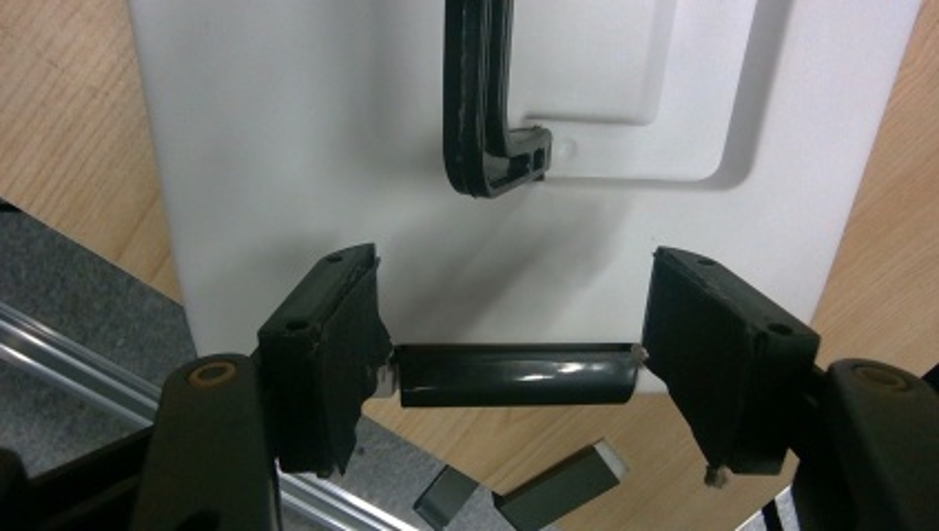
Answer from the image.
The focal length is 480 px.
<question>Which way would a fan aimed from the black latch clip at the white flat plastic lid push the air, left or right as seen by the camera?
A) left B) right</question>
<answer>A)</answer>
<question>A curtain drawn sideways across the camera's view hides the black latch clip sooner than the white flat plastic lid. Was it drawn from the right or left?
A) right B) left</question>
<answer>A)</answer>
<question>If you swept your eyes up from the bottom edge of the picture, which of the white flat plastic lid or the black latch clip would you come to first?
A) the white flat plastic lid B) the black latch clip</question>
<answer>B)</answer>
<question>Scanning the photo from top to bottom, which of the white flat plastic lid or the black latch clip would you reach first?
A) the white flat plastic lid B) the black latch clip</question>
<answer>A)</answer>
